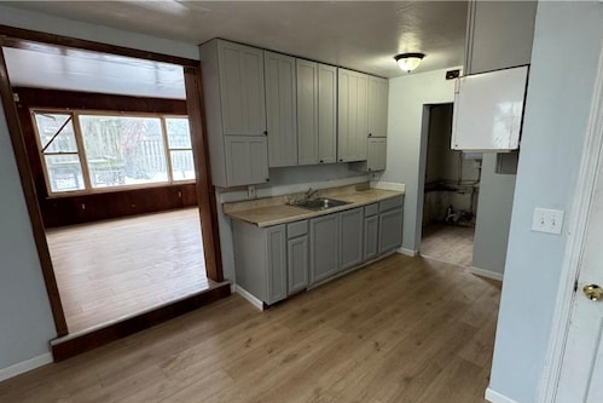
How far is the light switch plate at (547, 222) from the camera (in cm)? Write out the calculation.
Opposite edges: (532, 218), (563, 222)
Actual size ≈ 15.8 cm
Size in the image = sqrt((563 - 532)^2 + (222 - 218)^2) = 31 px
Focal length ≈ 310 px
Depth = focal length * actual size / size in the image = 310 * 15.8 / 31 = 158.0 cm
